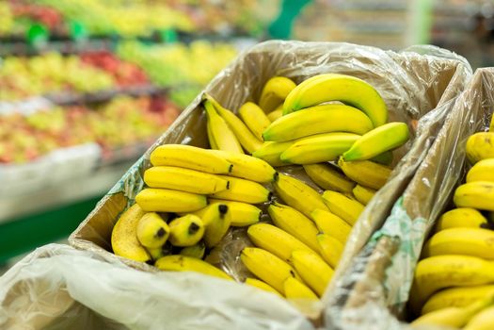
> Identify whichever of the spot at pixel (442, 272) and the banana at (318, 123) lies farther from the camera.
The banana at (318, 123)
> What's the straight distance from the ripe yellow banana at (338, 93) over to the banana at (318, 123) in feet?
0.2 feet
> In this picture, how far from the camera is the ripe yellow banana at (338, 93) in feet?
4.7 feet
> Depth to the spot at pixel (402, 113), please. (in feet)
5.0 feet
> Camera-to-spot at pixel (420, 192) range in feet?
4.2 feet
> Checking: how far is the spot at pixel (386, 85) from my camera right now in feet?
5.0 feet
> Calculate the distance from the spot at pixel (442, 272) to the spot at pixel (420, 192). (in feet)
0.4 feet
